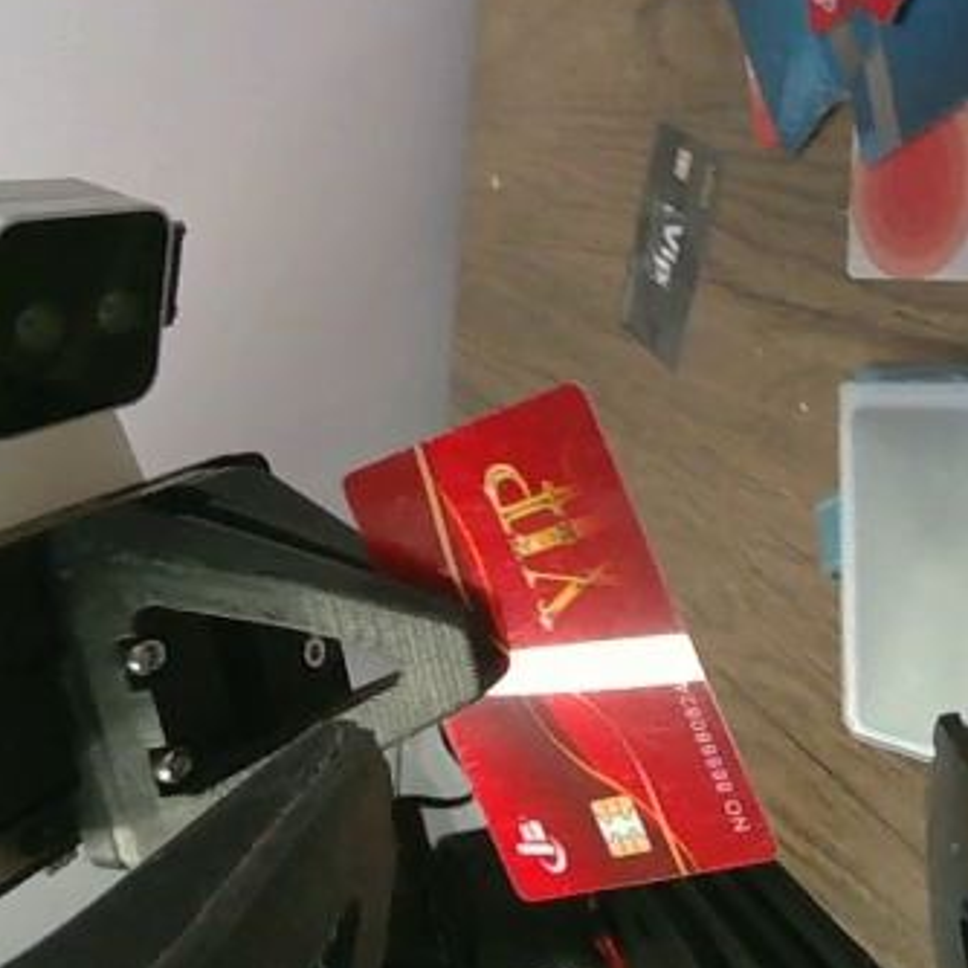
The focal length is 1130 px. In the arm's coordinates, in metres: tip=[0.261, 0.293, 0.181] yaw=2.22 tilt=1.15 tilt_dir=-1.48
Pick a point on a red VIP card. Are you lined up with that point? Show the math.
Red VIP card: at (598, 754)
Spot straight below the gripper: right of the image
Gap right in the image ≈ -0.092 m
Gap up in the image ≈ -0.023 m
Image right, in the arm's axes = (cos(yaw), sin(yaw)) = (cos(2.22), sin(2.22)) = (-0.605, 0.797)
Image up, in the arm's axes = (-sin(yaw), cos(yaw)) = (-0.797, -0.605)
Move = gap right · image right + gap up · image up = -0.092 · (-0.605, 0.797) + (-0.023) · (-0.797, -0.605) = (0.074, -0.059) m
Goal = tip + move = (0.261, 0.293) + (0.074, -0.059) = (0.335, 0.234) m
Length of the move = √(0.074² + (-0.059)²) = 0.095 m
Lined up (within 0.02 m)? 0.095 ≥ 0.02, so no
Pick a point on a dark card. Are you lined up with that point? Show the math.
Dark card: at (682, 175)
Spot straight below the gripper: right of the image
Gap right in the image ≈ -0.281 m
Gap up in the image ≈ 0.132 m
Image right, in the arm's axes = (cos(yaw), sin(yaw)) = (cos(2.22), sin(2.22)) = (-0.605, 0.797)
Image up, in the arm's axes = (-sin(yaw), cos(yaw)) = (-0.797, -0.605)
Move = gap right · image right + gap up · image up = -0.281 · (-0.605, 0.797) + 0.132 · (-0.797, -0.605) = (0.065, -0.304) m
Goal = tip + move = (0.261, 0.293) + (0.065, -0.304) = (0.326, -0.011) m
Length of the move = √(0.065² + (-0.304)²) = 0.311 m
Lined up (within 0.02 m)? 0.311 ≥ 0.02, so no
